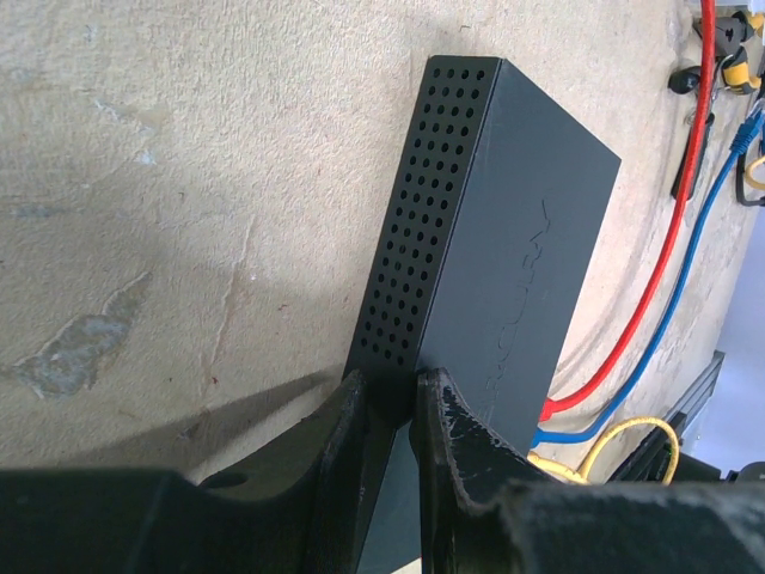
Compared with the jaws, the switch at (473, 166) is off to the right.
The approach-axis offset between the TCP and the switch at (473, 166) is 3.6 centimeters.
